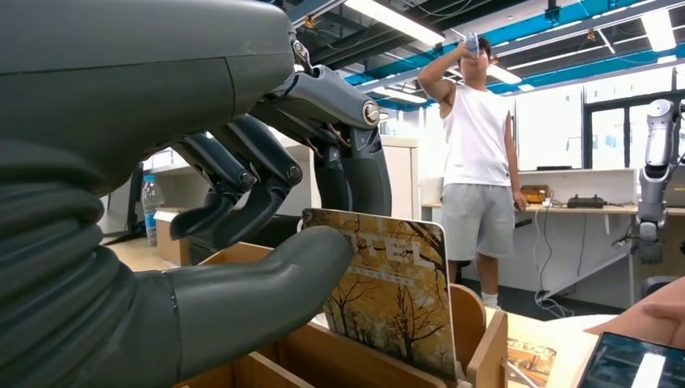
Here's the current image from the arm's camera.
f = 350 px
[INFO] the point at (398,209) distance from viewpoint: 53.3 cm.
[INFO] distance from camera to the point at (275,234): 60.6 cm.
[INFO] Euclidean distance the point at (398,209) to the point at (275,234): 21.9 cm.
